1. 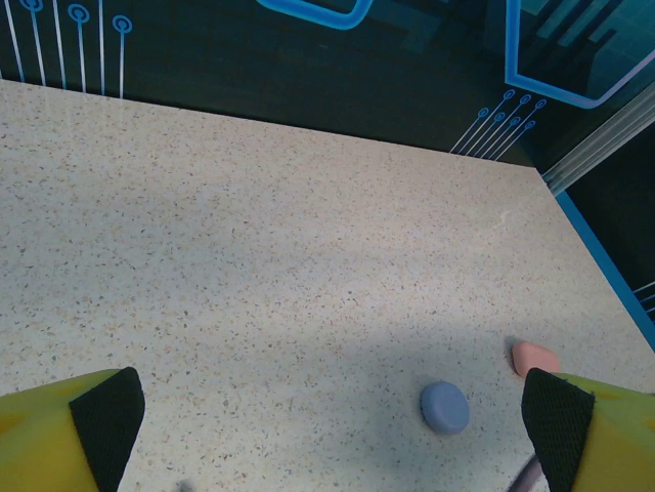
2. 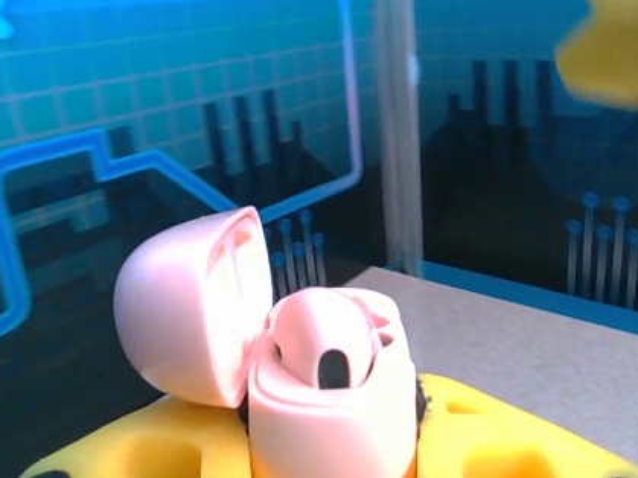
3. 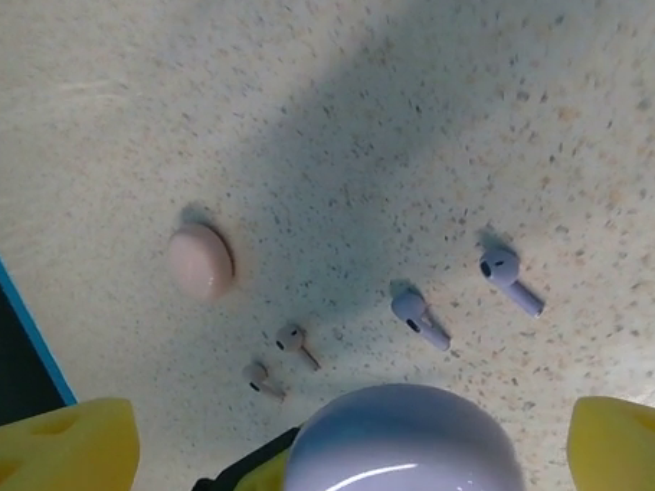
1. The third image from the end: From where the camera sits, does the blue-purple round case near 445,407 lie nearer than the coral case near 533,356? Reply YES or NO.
YES.
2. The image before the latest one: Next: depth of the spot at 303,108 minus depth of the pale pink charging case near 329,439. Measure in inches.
That's about 26 inches.
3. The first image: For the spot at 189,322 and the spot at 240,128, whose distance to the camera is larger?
My answer is the spot at 240,128.
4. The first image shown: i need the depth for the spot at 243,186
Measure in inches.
Approximately 18 inches.
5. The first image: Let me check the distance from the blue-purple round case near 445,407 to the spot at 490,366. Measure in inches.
Just about 4 inches.
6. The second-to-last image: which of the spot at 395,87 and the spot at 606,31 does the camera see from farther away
The spot at 395,87, it's more distant.
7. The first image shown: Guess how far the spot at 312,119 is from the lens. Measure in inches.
Approximately 22 inches.
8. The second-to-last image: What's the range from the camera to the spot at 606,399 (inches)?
About 23 inches.
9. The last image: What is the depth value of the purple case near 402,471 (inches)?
It's about 4 inches away.
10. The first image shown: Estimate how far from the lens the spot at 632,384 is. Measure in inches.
21 inches, roughly.
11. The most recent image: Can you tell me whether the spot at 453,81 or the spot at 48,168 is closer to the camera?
The spot at 453,81 is closest.
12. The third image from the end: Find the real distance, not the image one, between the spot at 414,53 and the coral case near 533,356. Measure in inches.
roughly 16 inches
